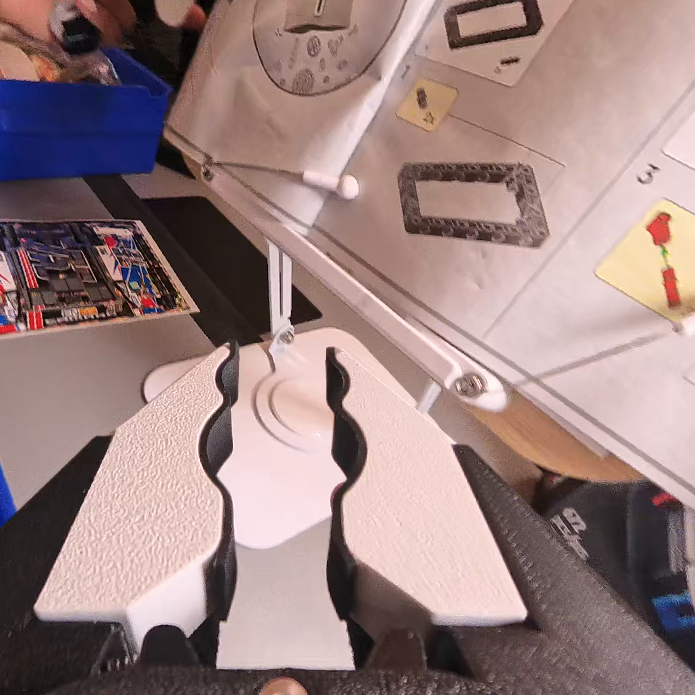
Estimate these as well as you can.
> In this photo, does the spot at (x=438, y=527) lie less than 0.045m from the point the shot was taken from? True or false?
False.
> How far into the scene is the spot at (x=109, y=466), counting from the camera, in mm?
80mm.
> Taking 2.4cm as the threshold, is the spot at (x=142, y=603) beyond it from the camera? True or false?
True.
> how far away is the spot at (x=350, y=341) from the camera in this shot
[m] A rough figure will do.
0.47m.
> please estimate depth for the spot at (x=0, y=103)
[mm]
It's roughly 409mm from the lens.
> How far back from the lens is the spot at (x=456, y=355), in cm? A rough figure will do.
Close to 20cm.
